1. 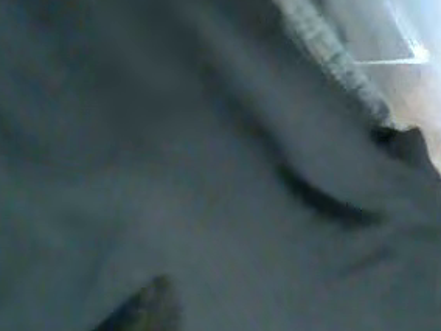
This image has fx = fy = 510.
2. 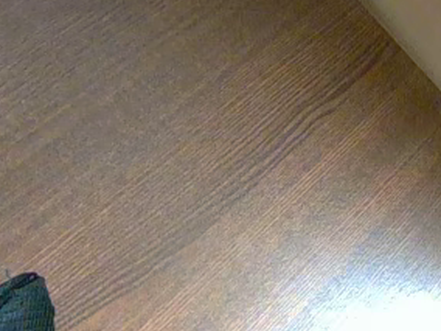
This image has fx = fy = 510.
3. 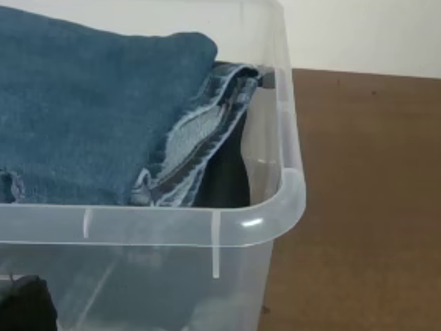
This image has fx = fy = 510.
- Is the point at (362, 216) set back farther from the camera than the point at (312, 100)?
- nope
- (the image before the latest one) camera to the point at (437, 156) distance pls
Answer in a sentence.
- The camera is 47.0 centimetres from the point at (437, 156).
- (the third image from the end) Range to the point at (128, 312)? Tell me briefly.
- About 8.0 centimetres.
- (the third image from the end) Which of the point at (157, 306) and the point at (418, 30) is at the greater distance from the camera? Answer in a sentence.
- The point at (418, 30) is more distant.
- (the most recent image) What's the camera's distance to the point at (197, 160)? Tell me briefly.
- Maybe 25.3 centimetres.
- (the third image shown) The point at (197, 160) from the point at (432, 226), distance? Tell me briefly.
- Around 22.1 centimetres.
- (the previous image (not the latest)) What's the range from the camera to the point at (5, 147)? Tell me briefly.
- Close to 41.4 centimetres.
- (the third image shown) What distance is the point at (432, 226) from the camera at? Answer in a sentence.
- I'd say 37.9 centimetres.
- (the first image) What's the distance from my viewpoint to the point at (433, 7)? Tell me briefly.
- Around 16.6 centimetres.
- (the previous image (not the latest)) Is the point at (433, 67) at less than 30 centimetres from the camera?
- nope
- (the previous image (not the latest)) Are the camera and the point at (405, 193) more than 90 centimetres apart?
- nope
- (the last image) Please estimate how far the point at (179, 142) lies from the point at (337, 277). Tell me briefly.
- ~15.5 centimetres
